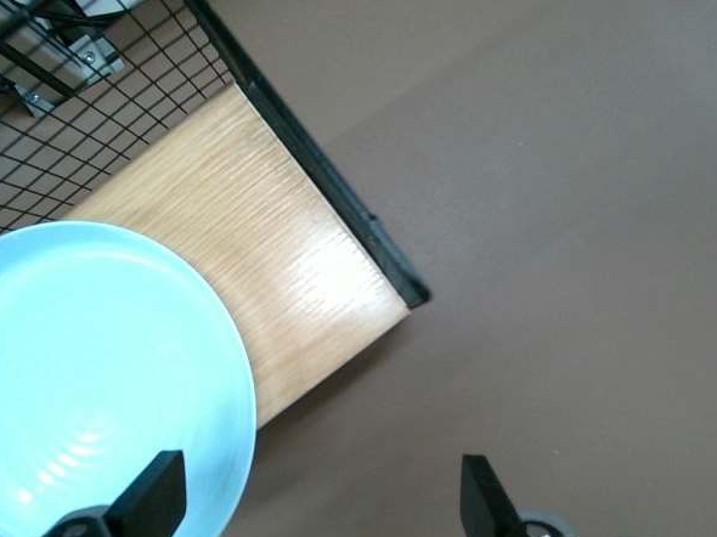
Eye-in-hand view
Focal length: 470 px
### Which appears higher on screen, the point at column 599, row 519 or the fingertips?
The fingertips.

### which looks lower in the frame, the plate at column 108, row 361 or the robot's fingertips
The robot's fingertips.

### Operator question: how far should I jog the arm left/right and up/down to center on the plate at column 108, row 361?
11.7 cm to the left / 1.6 cm up.

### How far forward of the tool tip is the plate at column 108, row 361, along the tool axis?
8.0 cm.

